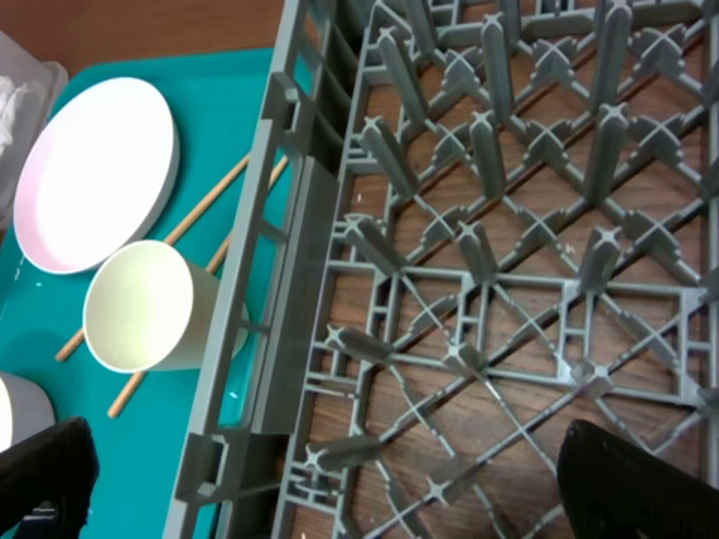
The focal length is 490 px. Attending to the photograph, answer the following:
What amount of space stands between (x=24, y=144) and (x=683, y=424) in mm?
578

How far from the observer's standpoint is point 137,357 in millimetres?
269

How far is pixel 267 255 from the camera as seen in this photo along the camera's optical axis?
343mm

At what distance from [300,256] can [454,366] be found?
104mm

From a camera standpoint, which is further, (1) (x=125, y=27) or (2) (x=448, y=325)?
(1) (x=125, y=27)

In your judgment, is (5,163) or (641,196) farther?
(5,163)

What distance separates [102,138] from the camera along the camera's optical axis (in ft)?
1.425

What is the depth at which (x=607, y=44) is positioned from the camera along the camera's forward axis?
23.0 centimetres

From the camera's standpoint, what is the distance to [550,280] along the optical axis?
0.265 meters

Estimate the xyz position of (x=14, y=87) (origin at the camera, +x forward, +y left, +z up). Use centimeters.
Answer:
(45.4, 34.3, 18.1)

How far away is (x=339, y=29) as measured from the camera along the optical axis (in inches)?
12.86

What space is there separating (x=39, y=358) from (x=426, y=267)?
336 mm

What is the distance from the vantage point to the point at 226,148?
386 millimetres

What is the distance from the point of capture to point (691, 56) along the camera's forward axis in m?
0.282

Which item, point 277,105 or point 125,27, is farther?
point 125,27

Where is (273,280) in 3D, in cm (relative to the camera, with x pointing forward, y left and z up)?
(27.0, 4.8, -0.6)

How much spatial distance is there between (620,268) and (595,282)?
0.032 metres
